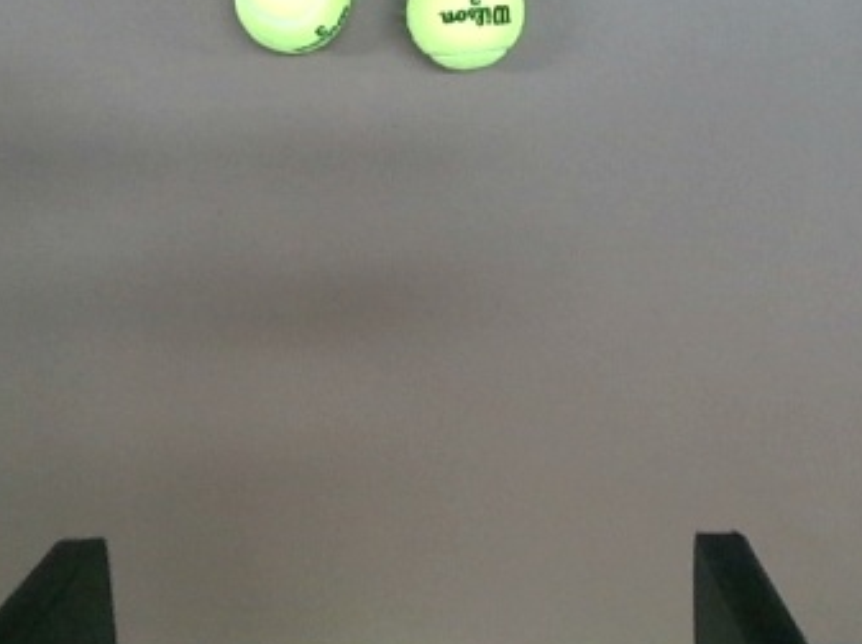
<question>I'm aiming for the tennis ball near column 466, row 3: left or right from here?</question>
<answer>Right</answer>
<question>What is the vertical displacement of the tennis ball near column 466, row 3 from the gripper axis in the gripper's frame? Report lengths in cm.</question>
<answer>Up: 11.9 cm</answer>
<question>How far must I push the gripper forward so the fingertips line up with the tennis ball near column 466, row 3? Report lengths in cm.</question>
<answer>40.7 cm</answer>
